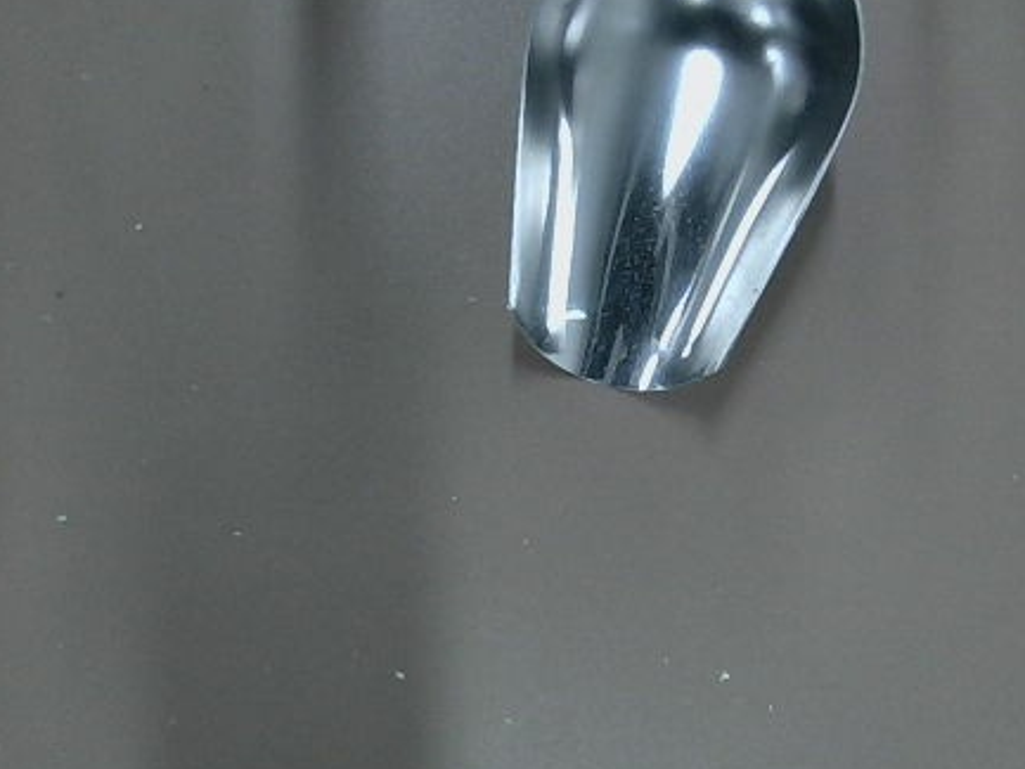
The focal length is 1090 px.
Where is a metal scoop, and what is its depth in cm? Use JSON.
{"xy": [697, 31], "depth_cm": 32.4}
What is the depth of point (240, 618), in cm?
34.7
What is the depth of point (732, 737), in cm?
34.7
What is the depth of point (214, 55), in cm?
35.5
